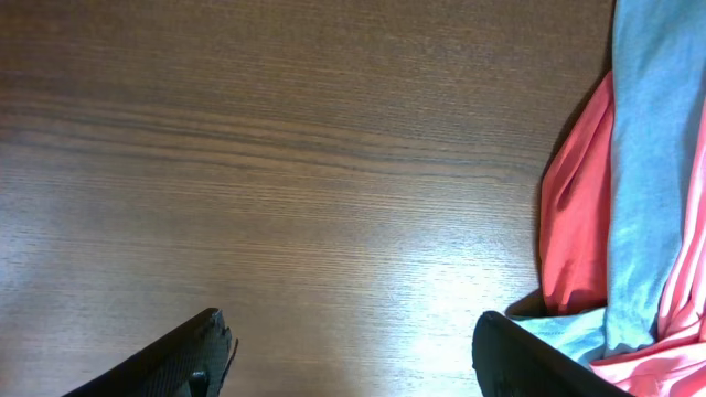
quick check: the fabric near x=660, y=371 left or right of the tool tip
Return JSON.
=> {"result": "right"}
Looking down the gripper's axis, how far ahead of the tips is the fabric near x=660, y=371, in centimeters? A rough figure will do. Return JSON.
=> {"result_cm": 13}
